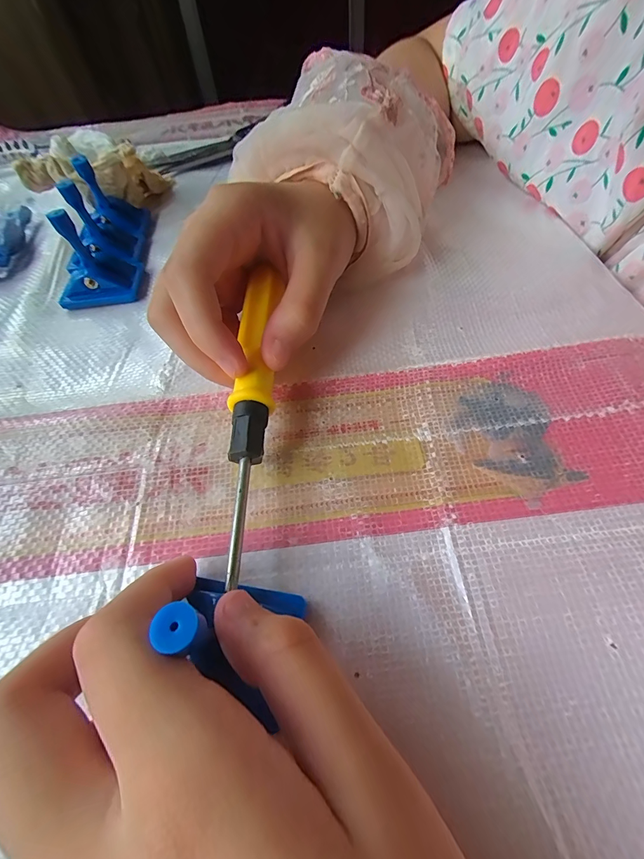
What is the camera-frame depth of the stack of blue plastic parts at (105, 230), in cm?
22.3
